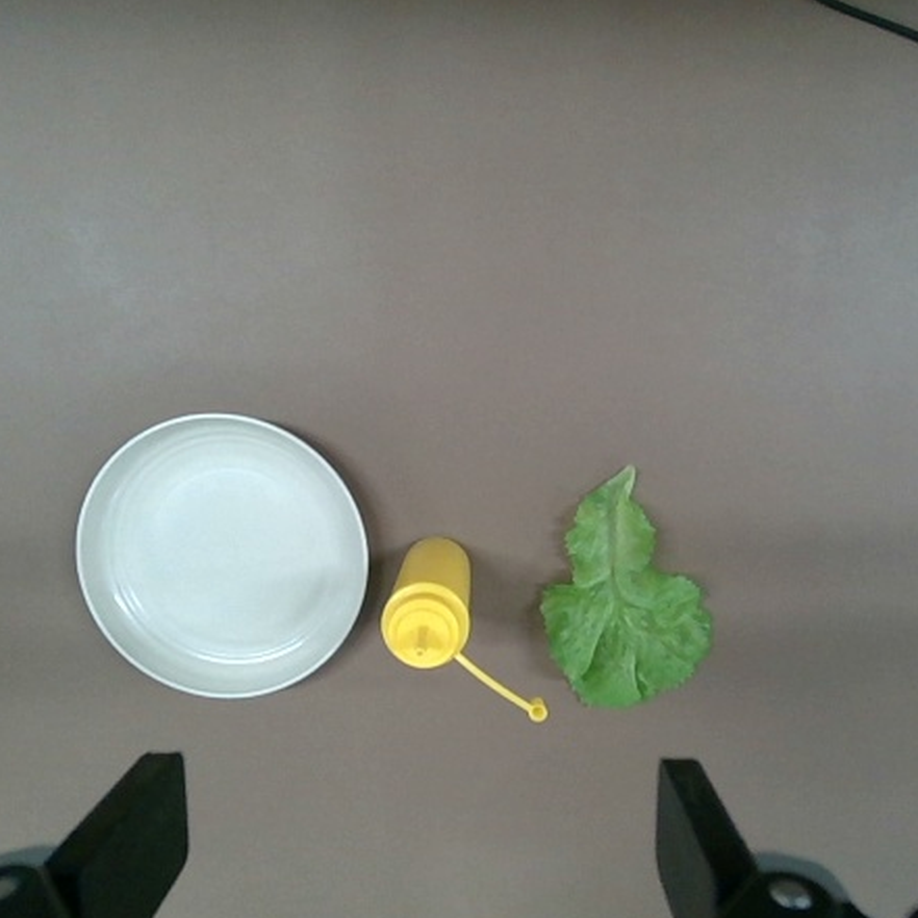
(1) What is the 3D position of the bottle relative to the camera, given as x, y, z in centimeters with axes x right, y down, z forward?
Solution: (-2.8, 6.1, 42.9)
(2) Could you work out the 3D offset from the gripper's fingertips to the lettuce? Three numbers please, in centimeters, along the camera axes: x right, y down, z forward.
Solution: (11.4, 3.4, 40.4)
